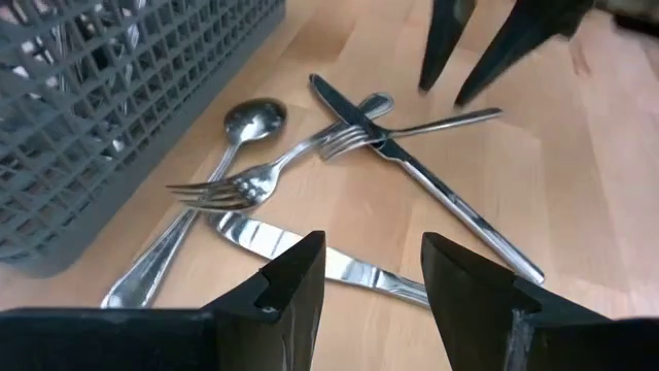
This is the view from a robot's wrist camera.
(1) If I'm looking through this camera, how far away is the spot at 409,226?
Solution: 21.1 cm
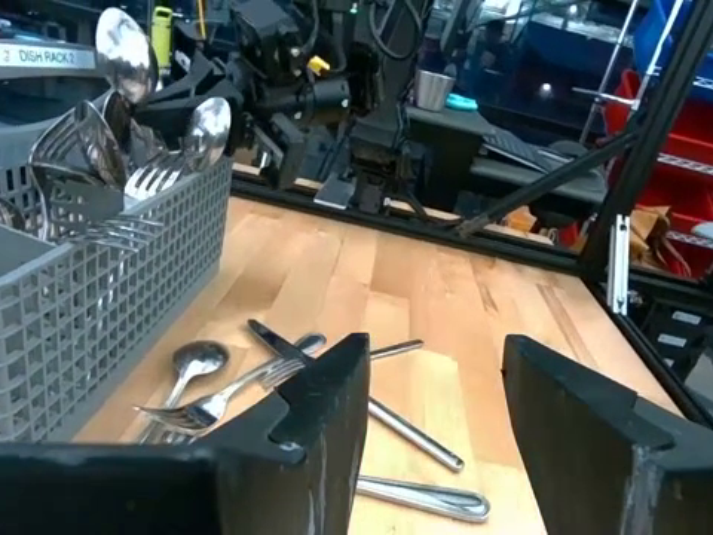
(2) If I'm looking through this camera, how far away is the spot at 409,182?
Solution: 106.8 cm
